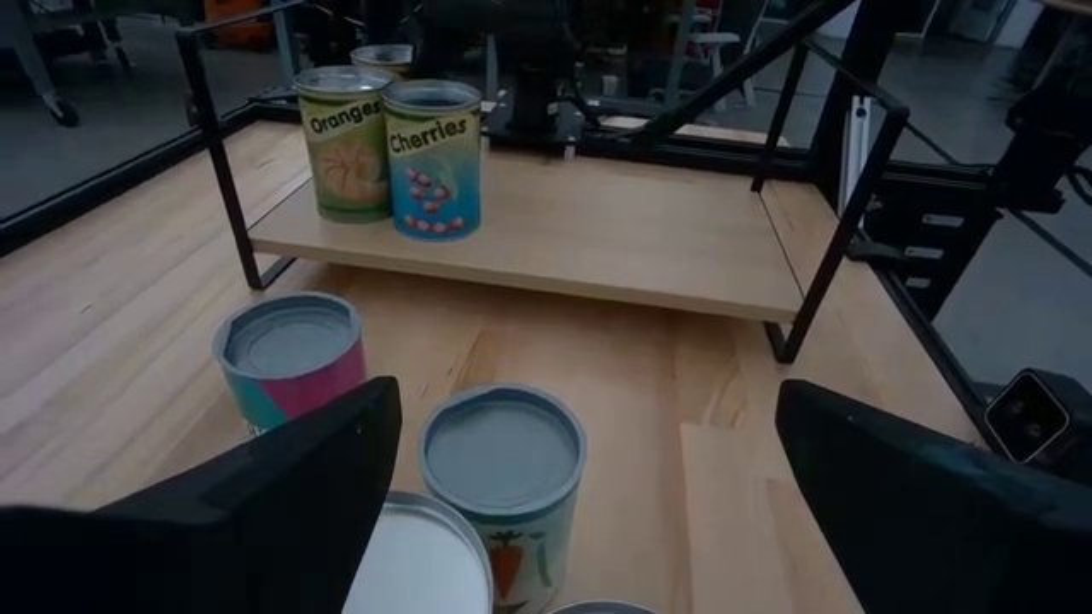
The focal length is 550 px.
Tip to tip, the blue-lidded can @ (434,108) measures about 111 millimeters.
The pink-and-teal grey-lidded can @ (285,343) is at a depth of 261 millimeters.
Measured across, the blue-lidded can @ (434,108) comes to 62 millimeters.
The shelf board @ (604,229) lies at a distance from the pink-and-teal grey-lidded can @ (285,343) of about 261 millimeters.
